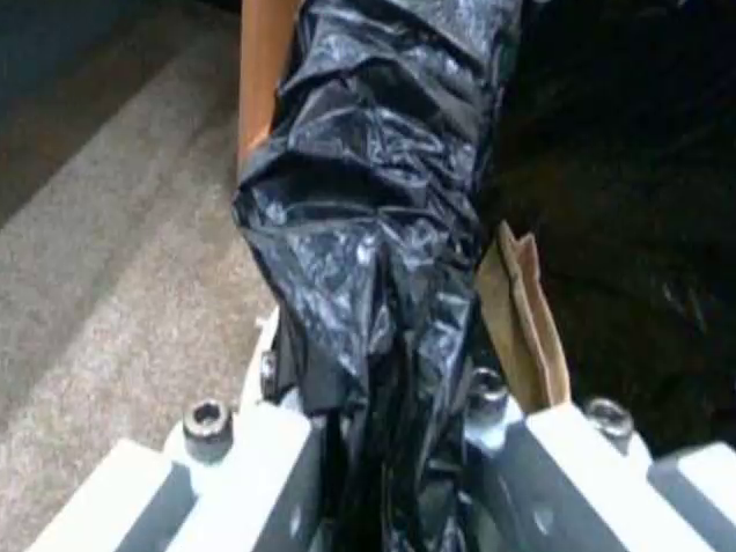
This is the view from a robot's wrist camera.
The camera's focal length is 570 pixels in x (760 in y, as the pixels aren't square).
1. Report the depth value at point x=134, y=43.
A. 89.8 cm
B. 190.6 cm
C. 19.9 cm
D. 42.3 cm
A
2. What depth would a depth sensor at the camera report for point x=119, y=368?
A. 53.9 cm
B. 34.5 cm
A
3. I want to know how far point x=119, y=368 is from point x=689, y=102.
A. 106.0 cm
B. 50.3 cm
B
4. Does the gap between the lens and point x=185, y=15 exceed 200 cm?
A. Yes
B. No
B
